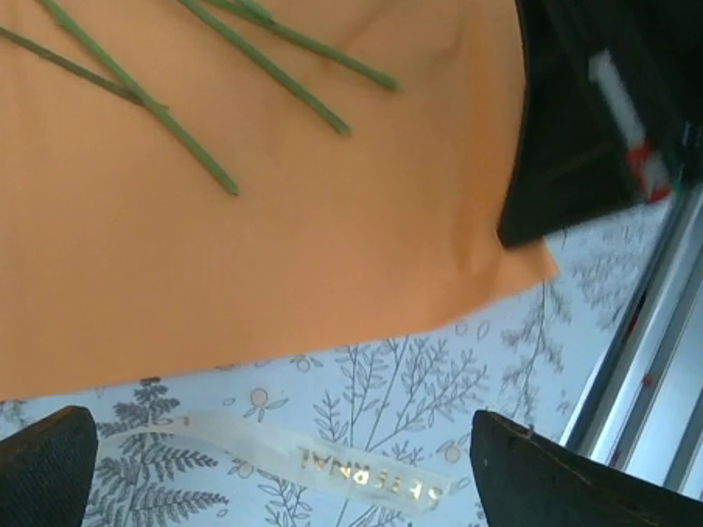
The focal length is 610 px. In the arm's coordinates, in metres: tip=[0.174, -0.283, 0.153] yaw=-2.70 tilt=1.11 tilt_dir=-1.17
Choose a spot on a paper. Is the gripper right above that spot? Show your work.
Paper: at (64, 219)
Going straight down, the gripper lands at: (259, 454)
Error right in the picture ≈ -0.098 m
Error up in the picture ≈ 0.114 m
Picture right, in the arm's axes = (cos(yaw), sin(yaw)) = (cos(-2.70), sin(-2.70)) = (-0.904, -0.427)
Picture up, in the arm's axes = (-sin(yaw), cos(yaw)) = (0.427, -0.904)
Move = error right × picture right + error up × picture up = -0.098 × (-0.904, -0.427) + 0.114 × (0.427, -0.904) = (0.137, -0.061) m
New position = tip + move = (0.174, -0.283) + (0.137, -0.061) = (0.311, -0.344) m
Length of the move = √(0.137² + (-0.061)²) = 0.150 m
Lined up (within 0.02 m)? 0.150 ≥ 0.02, so no
